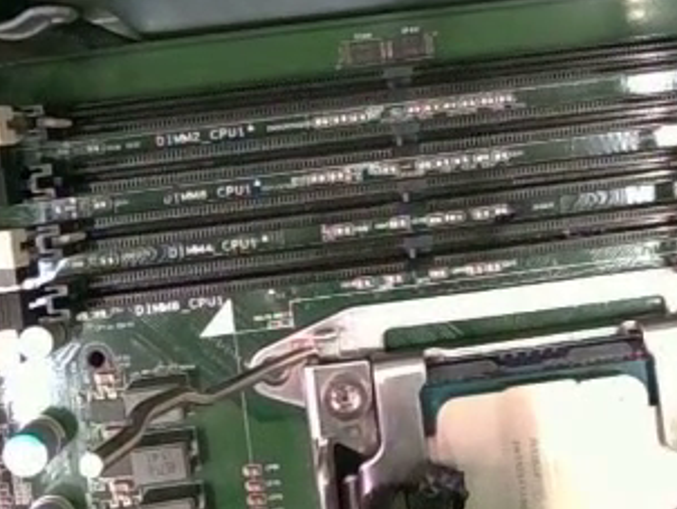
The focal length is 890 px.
depth reading for the cpu at (559, 472): 16.2cm
real distance the cpu at (559, 472) to pixel (133, 478): 7.6cm
range to pixel (196, 88): 16.1cm
depth at pixel (261, 449): 16.9cm
est. distance pixel (402, 5) to pixel (171, 167): 5.1cm
pixel (402, 5) depth estimate: 15.9cm
